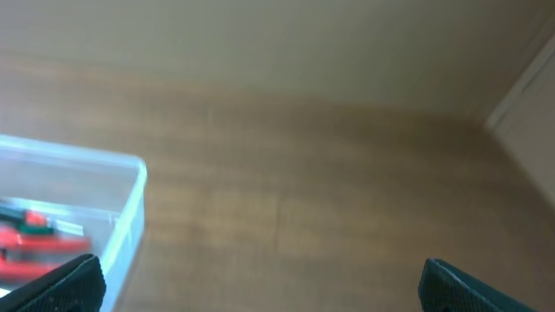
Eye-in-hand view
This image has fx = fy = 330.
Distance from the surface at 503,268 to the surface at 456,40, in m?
Roughly 0.415m
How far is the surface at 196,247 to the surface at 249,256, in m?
Roughly 0.066m
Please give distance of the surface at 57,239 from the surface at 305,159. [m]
Roughly 0.372m
